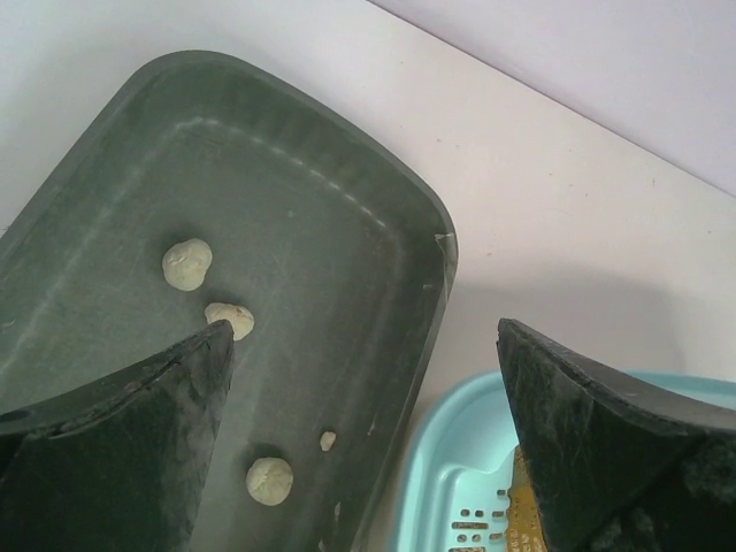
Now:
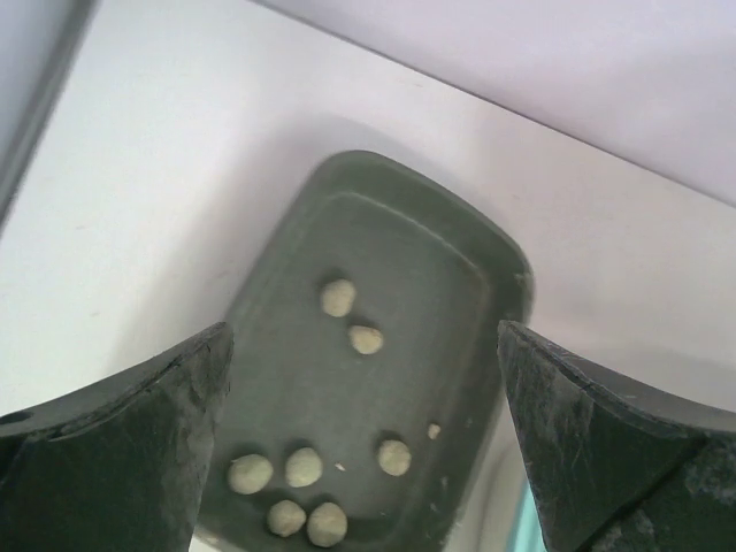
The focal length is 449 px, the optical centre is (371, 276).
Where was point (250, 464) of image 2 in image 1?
hidden
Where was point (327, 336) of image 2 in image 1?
[173, 318]
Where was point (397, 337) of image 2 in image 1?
[275, 317]
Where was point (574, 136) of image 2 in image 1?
[507, 75]
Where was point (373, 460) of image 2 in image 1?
[241, 486]
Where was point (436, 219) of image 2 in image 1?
[330, 159]
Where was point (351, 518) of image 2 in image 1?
out of view
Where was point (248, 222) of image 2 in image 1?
[49, 154]
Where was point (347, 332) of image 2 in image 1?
[203, 313]
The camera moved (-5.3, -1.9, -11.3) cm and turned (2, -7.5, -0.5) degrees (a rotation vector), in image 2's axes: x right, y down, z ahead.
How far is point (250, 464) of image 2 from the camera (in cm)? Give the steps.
Same point in image 1: hidden, so can't triangulate
Depth by eye ≈ 38.1 cm
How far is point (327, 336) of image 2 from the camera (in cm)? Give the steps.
Same point in image 1: (173, 318)
Lens distortion: small
Corrected for the turn = (173, 318) rotated by (-2, 7.5, 0.5) degrees = (239, 330)
Shift in x = 239 - 327 = -88 px
Pixels from centre = 239 - 371 = -132 px
Depth = (focal length * move right - pixels from centre * move ahead) / shift = (449 * (-5.3) - (-132) * (-11.3)) / (-88) = (-2379.7 - 1491.6) / (-88) = -3871.3 / (-88) = 44.0 cm
